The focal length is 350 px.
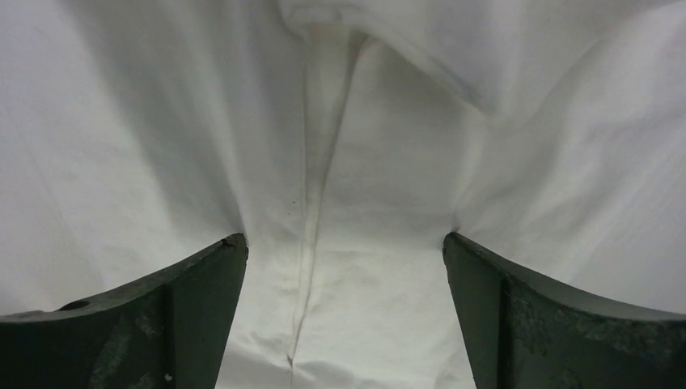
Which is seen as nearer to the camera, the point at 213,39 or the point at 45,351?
the point at 45,351

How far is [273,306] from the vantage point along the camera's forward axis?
0.619 feet

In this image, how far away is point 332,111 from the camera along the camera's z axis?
0.404 feet

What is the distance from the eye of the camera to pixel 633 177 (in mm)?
136

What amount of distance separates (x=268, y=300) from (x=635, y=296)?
0.19m

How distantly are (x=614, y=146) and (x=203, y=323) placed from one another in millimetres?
156

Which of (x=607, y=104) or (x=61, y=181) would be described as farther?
(x=61, y=181)

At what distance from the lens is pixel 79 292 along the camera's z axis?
0.19 meters

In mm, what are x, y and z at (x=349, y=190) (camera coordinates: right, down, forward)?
(2, -2, 143)

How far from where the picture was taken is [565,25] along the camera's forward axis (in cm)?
10.5

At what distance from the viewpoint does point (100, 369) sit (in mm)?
64

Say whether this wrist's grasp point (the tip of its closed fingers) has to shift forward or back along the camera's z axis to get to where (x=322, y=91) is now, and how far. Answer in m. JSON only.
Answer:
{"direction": "back", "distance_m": 0.030}

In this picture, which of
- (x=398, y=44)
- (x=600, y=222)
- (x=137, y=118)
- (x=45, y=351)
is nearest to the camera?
(x=45, y=351)

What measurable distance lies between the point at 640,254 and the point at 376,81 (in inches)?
5.84

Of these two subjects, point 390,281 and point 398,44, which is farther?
point 390,281

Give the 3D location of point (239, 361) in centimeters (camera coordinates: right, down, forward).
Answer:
(-6.7, 10.5, 22.4)

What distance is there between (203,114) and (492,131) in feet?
0.34

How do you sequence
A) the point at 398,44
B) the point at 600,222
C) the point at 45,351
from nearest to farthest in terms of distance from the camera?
the point at 45,351 < the point at 398,44 < the point at 600,222

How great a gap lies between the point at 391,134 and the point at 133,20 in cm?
9.0

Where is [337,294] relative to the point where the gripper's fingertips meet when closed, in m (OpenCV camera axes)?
(-0.003, 0.032, 0.031)

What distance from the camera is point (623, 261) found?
163mm

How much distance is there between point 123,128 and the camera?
13.0 cm

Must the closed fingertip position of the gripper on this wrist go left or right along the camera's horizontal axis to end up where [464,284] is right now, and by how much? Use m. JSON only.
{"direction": "right", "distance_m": 0.044}

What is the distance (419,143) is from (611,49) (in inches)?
2.56

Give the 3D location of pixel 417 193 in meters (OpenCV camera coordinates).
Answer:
(0.029, -0.001, 0.142)

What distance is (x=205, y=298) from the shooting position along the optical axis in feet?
0.36

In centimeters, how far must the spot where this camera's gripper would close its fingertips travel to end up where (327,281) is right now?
3.6
